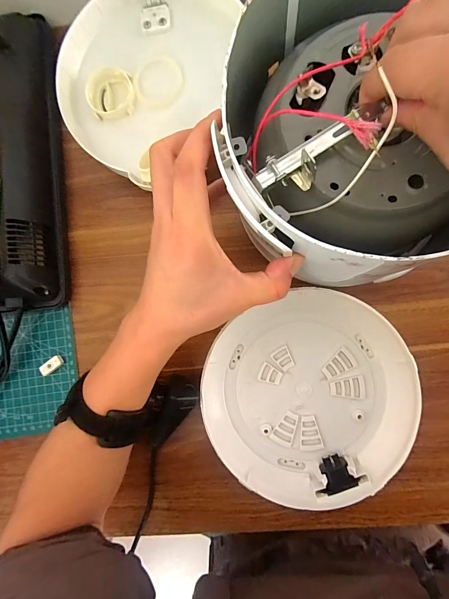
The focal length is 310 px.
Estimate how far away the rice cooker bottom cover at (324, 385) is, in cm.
31.0
